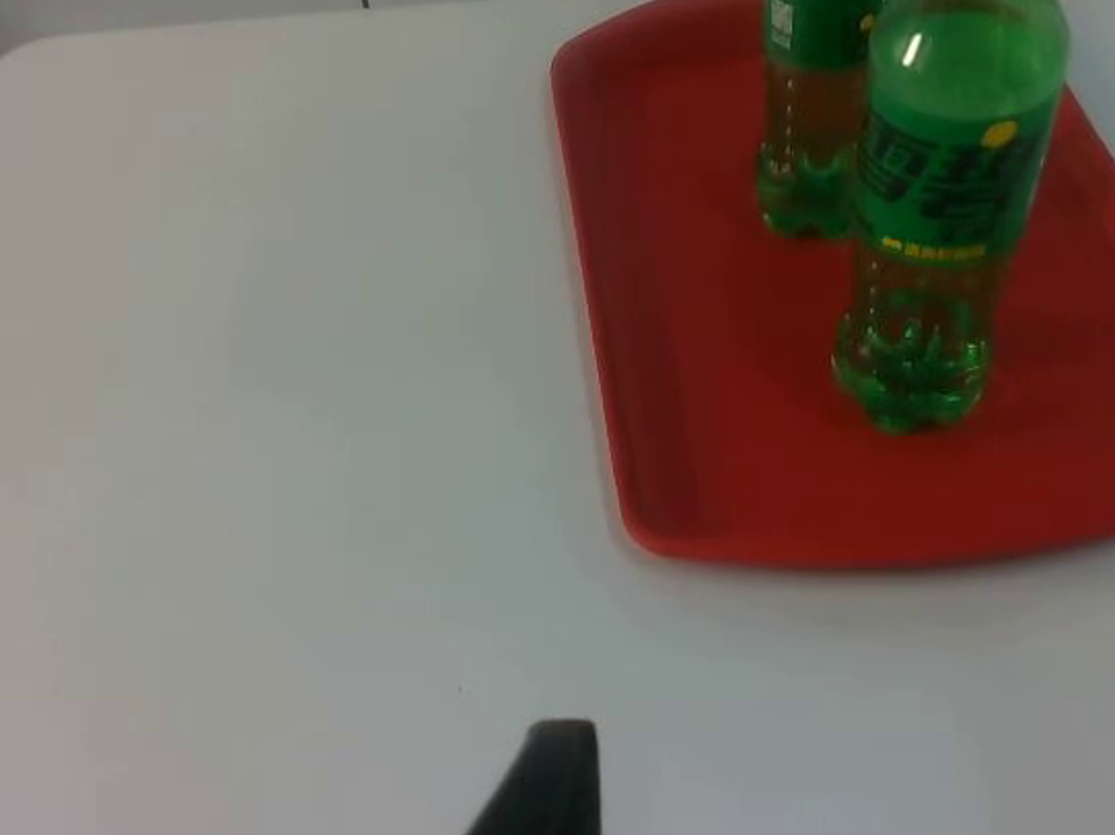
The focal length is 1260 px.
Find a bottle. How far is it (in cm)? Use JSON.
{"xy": [967, 50], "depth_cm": 38.5}
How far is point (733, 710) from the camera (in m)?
0.435
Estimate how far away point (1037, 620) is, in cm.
45.5
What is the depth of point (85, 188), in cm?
63.2
